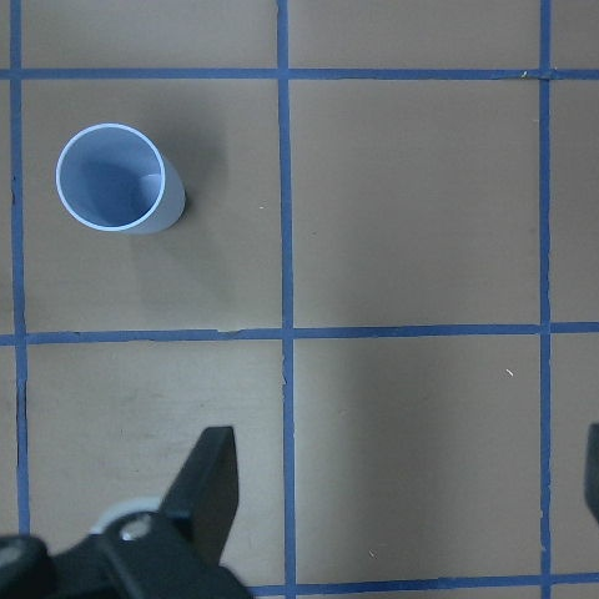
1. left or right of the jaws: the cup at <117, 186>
left
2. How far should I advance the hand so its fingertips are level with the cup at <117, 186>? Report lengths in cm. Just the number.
36.3
